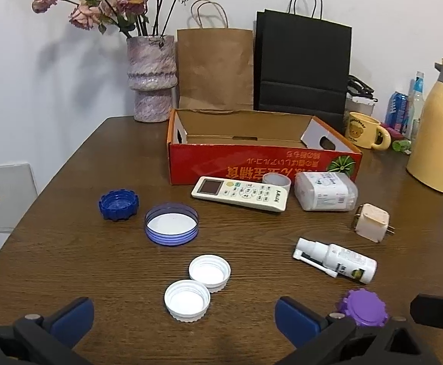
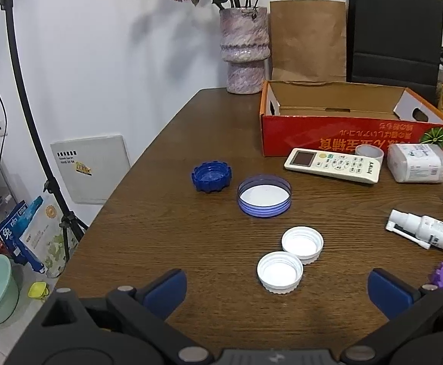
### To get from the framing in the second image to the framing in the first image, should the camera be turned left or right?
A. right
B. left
A

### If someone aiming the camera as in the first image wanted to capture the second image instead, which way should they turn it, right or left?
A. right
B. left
B

